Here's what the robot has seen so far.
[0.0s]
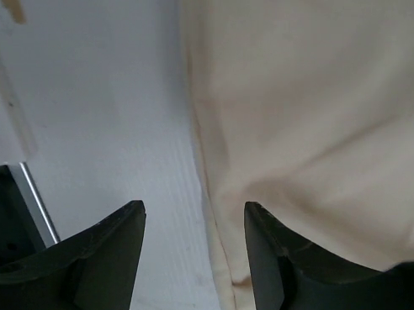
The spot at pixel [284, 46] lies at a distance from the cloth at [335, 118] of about 0.051 metres.
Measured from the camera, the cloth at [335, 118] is 0.188 metres away.
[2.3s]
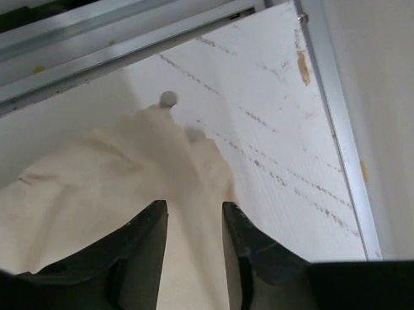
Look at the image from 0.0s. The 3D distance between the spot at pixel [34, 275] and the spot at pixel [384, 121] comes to 0.191 metres.
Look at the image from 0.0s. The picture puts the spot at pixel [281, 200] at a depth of 0.212 metres.
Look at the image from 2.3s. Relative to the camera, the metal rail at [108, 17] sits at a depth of 0.243 metres.
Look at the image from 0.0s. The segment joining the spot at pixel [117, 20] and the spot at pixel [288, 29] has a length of 0.086 metres.
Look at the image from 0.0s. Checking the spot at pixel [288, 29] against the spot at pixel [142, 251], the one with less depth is the spot at pixel [288, 29].
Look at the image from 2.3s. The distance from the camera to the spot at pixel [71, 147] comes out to 0.238 metres.
